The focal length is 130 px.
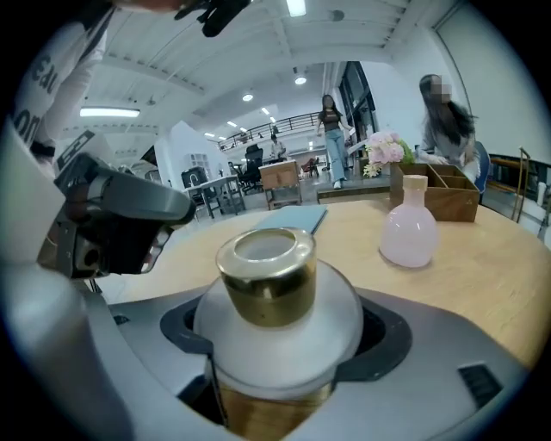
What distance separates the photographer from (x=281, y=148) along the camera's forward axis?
12.706ft

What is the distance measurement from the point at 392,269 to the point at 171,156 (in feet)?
14.128

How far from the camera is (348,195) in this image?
1.869 m

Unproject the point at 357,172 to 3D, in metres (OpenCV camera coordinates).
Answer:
(2.305, -1.389, 3.255)

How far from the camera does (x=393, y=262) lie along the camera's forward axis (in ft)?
0.416

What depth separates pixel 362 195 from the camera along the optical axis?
1.739 metres

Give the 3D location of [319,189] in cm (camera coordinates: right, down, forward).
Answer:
(75.0, -55.2, 221.1)

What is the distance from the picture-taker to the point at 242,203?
2.676 metres

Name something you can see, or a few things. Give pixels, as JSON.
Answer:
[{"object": "container", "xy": [270, 283]}]

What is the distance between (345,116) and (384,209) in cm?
777.6

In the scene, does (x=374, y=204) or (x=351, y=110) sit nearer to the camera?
(x=374, y=204)

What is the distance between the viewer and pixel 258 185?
3.086m

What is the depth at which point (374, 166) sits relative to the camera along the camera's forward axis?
308 millimetres

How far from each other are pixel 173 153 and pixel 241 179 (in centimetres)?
214.5

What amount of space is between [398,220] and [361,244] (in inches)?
3.05

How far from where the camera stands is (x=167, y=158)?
2580 mm

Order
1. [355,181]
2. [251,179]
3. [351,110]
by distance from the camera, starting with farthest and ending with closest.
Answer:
[351,110]
[251,179]
[355,181]

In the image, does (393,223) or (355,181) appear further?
(355,181)
